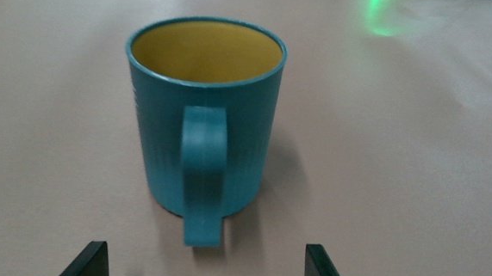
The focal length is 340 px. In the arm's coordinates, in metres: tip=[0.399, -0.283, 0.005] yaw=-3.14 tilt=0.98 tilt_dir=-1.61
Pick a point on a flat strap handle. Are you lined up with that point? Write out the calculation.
Flat strap handle: at (204, 171)
Where the gripper would land if it went straight down: (208, 249)
Error right in the image: about -0.002 m
Error up in the image: about 0.006 m
Image right, in the arm's axes = (cos(yaw), sin(yaw)) = (cos(-3.14), sin(-3.14)) = (-1.000, -0.002)
Image up, in the arm's axes = (-sin(yaw), cos(yaw)) = (0.002, -1.000)
Move = error right * image right + error up * image up = -0.002 * (-1.000, -0.002) + 0.006 * (0.002, -1.000) = (0.002, -0.006) m
New position = tip + move = (0.399, -0.283) + (0.002, -0.006) = (0.401, -0.289) m
Length of the move = sqrt(0.002^2 + (-0.006)^2) = 0.006 m
Lined up (within 0.02 m)? 0.006 < 0.02, so yes
